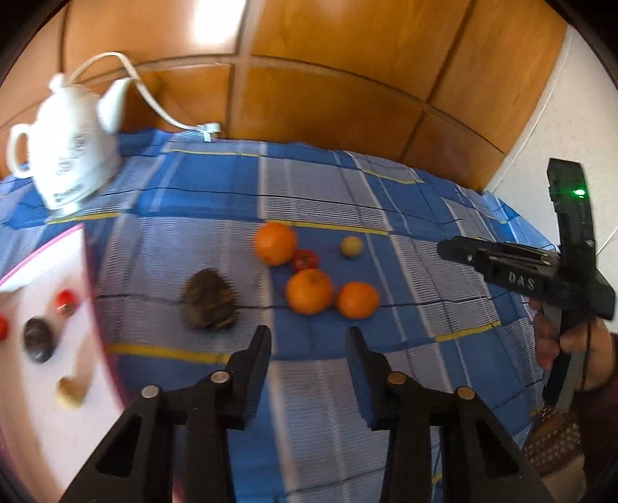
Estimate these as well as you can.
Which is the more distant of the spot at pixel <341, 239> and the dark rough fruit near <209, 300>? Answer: spot at pixel <341, 239>
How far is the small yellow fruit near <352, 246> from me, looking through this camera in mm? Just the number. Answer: 259
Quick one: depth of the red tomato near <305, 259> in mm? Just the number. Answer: 223
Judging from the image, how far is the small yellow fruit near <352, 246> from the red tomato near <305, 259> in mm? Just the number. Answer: 64
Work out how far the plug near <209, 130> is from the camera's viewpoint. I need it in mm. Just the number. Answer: 339
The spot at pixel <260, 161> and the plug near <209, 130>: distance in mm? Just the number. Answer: 125
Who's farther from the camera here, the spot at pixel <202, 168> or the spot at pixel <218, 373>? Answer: spot at pixel <202, 168>
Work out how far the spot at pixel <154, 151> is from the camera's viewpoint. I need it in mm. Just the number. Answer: 308
